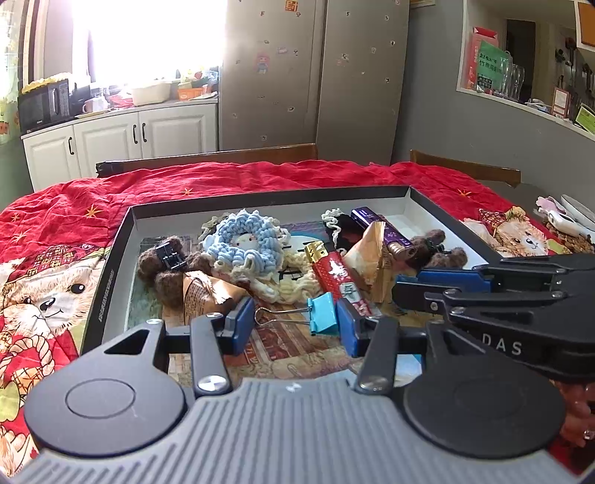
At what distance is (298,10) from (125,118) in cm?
109.1

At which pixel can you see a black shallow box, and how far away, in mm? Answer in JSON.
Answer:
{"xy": [108, 272], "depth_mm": 164}

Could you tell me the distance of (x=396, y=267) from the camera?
0.228 m

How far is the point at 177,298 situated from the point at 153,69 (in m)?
2.023

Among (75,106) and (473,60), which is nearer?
(473,60)

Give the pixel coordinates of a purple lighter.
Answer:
(387, 235)

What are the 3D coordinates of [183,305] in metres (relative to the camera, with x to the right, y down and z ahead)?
(-0.075, 0.046, 0.172)

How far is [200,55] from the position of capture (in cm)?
153.0

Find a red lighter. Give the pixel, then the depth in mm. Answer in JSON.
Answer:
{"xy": [337, 277], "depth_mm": 193}

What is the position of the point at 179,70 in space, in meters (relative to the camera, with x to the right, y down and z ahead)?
(-0.771, -1.108, 1.492)

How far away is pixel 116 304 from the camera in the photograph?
6.39 inches

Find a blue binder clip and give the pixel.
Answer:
[322, 312]

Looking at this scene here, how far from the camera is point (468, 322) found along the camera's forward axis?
4.26 inches

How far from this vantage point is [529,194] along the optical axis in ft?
1.890

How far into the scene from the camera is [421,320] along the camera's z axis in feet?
0.618

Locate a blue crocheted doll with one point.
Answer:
(245, 242)

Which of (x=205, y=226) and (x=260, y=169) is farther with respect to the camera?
(x=260, y=169)

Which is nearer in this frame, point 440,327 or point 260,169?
point 440,327

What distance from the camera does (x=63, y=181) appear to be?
129.3 cm

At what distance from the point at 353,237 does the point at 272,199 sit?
9.1 centimetres

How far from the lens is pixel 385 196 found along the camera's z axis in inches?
12.53

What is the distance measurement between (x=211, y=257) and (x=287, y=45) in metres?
1.190
